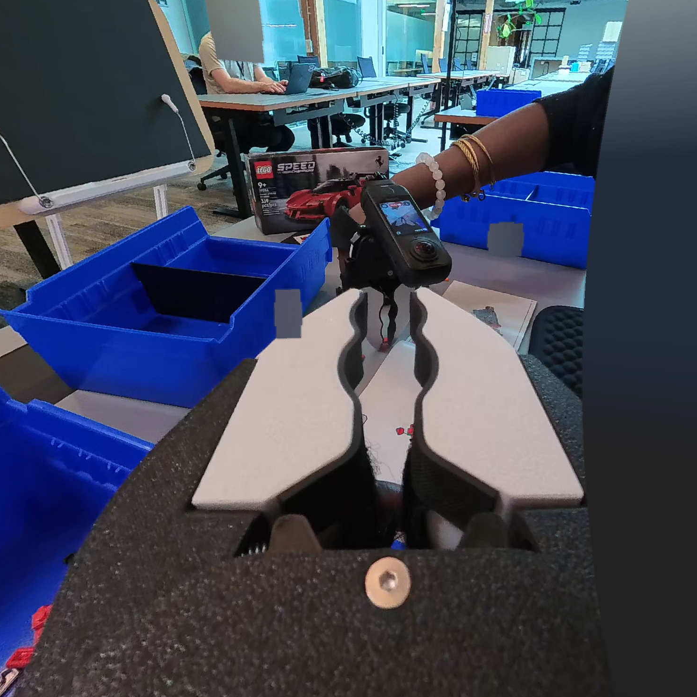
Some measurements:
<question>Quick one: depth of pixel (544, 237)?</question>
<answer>around 23.1 in</answer>
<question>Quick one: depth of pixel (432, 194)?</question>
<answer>around 15.6 in</answer>
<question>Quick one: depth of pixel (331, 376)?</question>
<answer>around 3.6 in</answer>
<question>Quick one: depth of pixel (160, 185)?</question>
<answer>around 22.3 in</answer>
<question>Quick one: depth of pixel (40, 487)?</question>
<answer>around 12.0 in</answer>
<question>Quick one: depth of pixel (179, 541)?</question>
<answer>around 2.5 in</answer>
